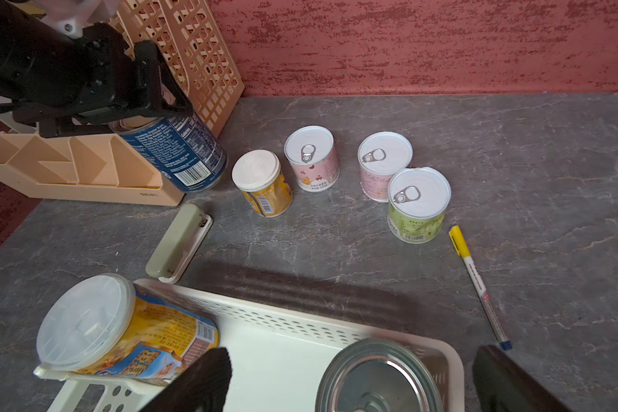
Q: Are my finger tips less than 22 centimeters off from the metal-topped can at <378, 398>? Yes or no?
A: yes
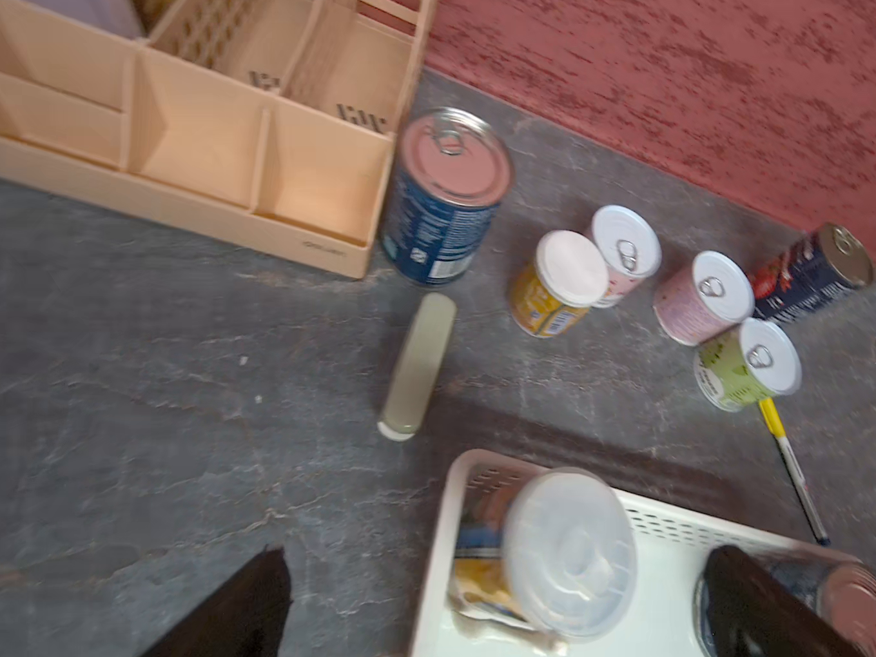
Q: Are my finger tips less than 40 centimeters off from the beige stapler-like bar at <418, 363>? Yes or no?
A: yes
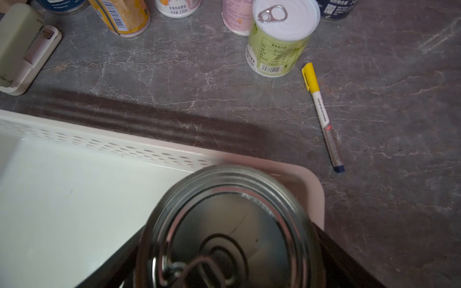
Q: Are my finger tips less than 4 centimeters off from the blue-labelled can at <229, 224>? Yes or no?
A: yes
